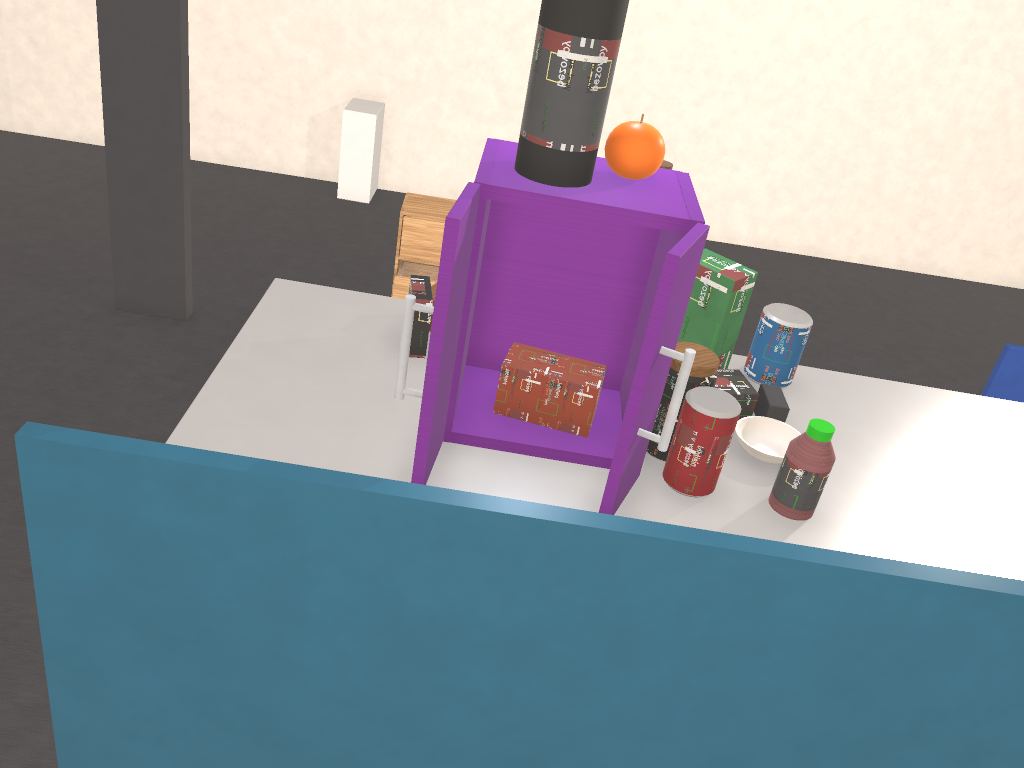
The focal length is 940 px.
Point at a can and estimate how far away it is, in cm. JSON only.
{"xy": [778, 344], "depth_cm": 136.5}
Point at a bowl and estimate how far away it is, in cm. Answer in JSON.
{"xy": [765, 437], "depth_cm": 126.7}
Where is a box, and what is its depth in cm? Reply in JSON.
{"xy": [421, 319], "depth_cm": 128.2}
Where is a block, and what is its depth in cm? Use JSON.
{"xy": [771, 403], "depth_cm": 127.2}
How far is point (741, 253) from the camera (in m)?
4.52
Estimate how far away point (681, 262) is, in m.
0.91
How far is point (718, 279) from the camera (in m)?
1.27
